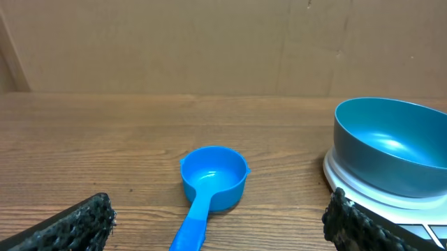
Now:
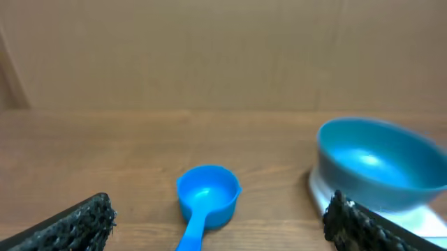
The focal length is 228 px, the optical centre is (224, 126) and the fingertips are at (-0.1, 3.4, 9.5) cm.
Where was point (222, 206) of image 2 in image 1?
[229, 188]
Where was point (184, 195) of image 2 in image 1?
[187, 177]
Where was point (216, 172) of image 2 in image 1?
[222, 153]
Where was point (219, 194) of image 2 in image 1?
[226, 176]
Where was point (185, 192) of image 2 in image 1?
[189, 174]
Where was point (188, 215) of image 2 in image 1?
[192, 197]
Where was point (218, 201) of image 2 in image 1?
[225, 184]
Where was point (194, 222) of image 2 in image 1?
[197, 206]
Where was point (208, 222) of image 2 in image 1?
[213, 206]
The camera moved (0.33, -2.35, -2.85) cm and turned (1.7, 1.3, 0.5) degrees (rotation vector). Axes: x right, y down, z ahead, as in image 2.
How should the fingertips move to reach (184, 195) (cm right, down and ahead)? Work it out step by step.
Match in image 1: (187, 177)
Lens distortion: small, but the shift is too small to rely on once the turn is undone
Depth ≈ 33.1 cm
Right of the camera ≈ -5.9 cm
Down from the camera ≈ 10.2 cm
From the fingertips = (right, down, depth) - fingertips = (-5.9, 10.2, 33.1) - (-0.1, 3.4, 9.5) = (-5.8, 6.8, 23.6) cm
Between the fingers? no
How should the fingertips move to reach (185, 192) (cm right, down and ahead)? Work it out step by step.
Match in image 1: (189, 174)
Lens distortion: small, but the shift is too small to rely on once the turn is undone
Depth ≈ 33.5 cm
Right of the camera ≈ -5.7 cm
Down from the camera ≈ 9.9 cm
From the fingertips = (right, down, depth) - fingertips = (-5.7, 9.9, 33.5) - (-0.1, 3.4, 9.5) = (-5.6, 6.5, 24.0) cm
Between the fingers? no
